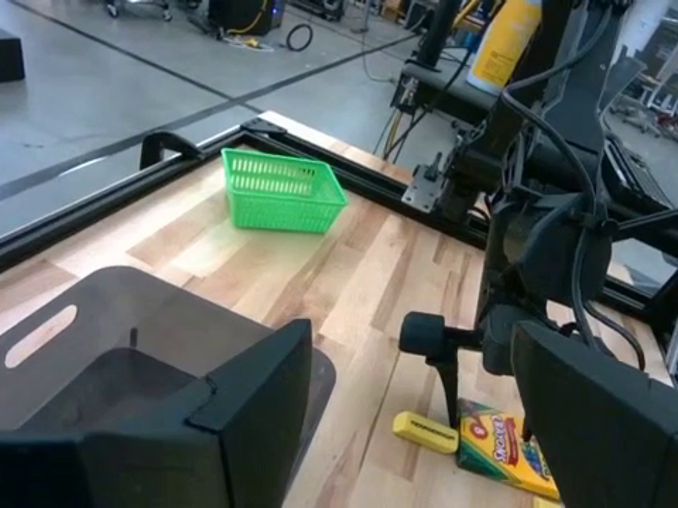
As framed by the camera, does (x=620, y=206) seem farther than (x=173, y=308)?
Yes

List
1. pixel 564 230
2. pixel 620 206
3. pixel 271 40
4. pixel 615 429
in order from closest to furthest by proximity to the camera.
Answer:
1. pixel 615 429
2. pixel 564 230
3. pixel 620 206
4. pixel 271 40

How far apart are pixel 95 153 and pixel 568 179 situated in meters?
2.321

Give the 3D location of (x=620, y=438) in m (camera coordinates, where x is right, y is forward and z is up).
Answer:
(0.042, 0.064, -0.027)

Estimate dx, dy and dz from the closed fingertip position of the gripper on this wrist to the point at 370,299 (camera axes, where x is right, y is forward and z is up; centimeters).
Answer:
(2.1, 43.5, -3.4)

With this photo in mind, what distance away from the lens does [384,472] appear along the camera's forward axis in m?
0.369

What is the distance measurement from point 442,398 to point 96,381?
0.306 m

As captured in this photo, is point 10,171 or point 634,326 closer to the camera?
point 634,326

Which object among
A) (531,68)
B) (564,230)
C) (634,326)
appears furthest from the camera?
(634,326)

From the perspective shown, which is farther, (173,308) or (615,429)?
(173,308)

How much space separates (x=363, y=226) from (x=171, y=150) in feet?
0.957

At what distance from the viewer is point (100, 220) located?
1.724 ft

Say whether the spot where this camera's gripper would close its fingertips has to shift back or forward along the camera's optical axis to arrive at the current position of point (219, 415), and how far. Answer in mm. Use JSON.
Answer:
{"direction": "back", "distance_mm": 45}

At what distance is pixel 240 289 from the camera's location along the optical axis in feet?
1.630

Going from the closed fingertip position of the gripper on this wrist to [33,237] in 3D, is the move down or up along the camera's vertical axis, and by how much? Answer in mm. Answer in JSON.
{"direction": "up", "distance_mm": 36}

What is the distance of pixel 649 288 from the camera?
0.717m

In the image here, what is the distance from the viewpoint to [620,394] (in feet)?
0.215

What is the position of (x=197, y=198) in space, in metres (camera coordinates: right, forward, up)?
(-0.184, 0.613, 0.073)

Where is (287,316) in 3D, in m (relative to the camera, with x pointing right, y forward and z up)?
(-0.053, 0.484, -0.066)

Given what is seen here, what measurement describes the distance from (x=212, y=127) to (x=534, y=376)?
286.5 cm

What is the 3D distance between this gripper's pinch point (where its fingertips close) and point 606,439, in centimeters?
4.8

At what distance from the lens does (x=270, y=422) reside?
0.253 ft

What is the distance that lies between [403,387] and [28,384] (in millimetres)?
304

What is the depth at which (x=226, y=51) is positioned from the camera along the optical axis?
3870mm

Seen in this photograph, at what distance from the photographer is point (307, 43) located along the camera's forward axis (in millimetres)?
4608

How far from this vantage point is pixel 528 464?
39.5 cm

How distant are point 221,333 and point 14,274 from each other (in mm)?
217
